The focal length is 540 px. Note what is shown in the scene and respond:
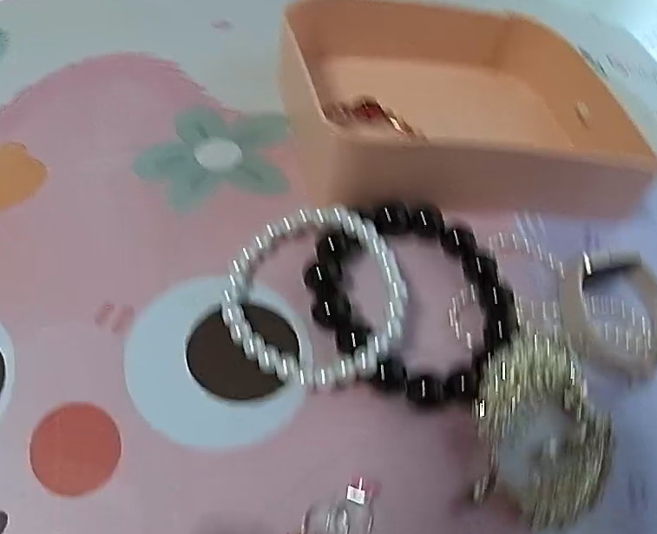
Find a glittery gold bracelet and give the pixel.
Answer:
[547, 435]

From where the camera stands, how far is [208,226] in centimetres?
22.1

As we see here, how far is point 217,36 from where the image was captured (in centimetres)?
31.1

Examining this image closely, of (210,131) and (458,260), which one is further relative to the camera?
(210,131)

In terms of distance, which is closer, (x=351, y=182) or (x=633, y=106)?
(x=351, y=182)

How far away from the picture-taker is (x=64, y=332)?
18.4cm

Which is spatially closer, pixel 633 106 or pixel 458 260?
pixel 458 260

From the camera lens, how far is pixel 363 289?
0.214 meters

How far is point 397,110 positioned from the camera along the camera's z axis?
0.284 meters

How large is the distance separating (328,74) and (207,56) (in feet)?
0.231

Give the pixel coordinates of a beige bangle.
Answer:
[577, 313]

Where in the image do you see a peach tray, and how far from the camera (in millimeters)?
[473,157], 214 millimeters

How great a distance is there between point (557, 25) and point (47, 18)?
16.09 inches

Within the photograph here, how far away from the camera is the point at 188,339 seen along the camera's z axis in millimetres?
190

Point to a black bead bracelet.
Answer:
(438, 383)

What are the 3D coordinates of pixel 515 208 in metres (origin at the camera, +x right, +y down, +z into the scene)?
(0.090, -0.032, 0.250)

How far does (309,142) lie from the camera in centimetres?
22.8

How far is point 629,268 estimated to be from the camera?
22.6 cm

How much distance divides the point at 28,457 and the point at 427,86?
280 mm

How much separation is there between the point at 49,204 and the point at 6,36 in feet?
0.621

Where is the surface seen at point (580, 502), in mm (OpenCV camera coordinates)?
(99, 82, 173)

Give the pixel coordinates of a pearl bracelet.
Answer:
[239,305]

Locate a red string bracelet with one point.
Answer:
[364, 111]
